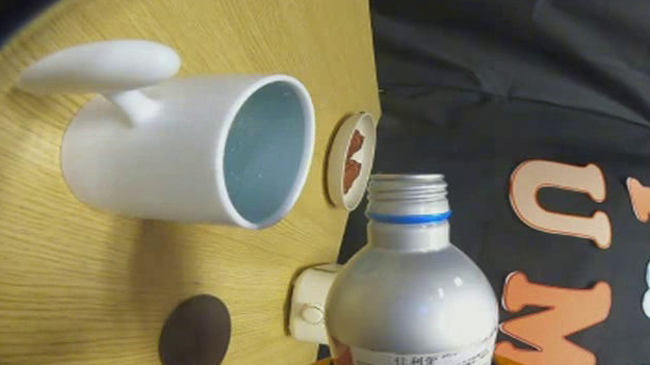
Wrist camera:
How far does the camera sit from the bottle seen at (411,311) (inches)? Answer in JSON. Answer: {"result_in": 3.7}
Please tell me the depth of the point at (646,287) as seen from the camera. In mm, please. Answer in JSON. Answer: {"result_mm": 577}
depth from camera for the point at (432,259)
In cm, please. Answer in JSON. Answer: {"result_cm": 10.3}
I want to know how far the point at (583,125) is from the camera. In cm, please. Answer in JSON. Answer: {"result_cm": 78.4}
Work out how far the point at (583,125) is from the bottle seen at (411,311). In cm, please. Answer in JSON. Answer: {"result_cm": 102.9}
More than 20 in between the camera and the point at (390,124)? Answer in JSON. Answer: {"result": true}
